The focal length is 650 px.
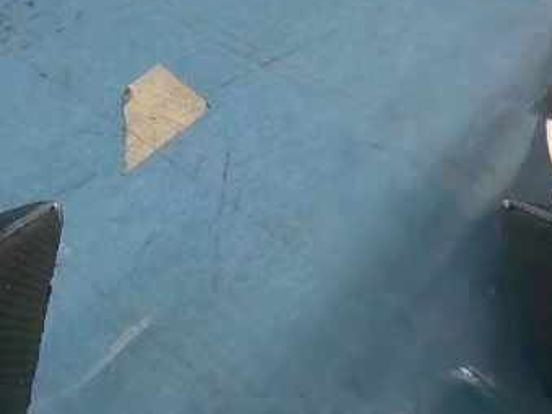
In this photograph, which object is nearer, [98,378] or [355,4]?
[98,378]

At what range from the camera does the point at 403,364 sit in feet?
0.41

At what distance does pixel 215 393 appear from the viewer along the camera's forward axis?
120 millimetres

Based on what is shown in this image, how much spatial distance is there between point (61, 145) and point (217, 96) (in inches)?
1.68

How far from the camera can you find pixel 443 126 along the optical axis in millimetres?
160

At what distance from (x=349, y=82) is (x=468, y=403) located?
0.282ft

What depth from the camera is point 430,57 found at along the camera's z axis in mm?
176

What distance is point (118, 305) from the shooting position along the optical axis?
0.13 m

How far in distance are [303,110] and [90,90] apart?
5.8 centimetres

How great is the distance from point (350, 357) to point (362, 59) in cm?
8.6

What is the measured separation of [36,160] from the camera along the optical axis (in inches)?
6.12

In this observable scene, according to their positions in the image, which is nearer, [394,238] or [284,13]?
[394,238]

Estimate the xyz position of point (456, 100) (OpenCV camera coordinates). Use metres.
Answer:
(0.045, -0.027, 0.165)

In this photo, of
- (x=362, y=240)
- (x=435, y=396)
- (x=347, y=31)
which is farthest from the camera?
(x=347, y=31)

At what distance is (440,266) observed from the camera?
5.37 inches

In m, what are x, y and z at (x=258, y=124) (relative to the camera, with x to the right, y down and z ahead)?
(-0.005, -0.021, 0.162)

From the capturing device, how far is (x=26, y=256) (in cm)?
8.8

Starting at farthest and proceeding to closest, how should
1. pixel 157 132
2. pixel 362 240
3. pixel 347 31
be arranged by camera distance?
pixel 347 31, pixel 157 132, pixel 362 240

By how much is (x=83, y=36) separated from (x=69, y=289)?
0.284 ft

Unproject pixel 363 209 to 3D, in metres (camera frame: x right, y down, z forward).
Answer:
(0.019, 0.000, 0.145)

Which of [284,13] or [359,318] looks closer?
[359,318]

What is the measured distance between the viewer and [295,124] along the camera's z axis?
16.1 cm

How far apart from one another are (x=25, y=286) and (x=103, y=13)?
0.417ft
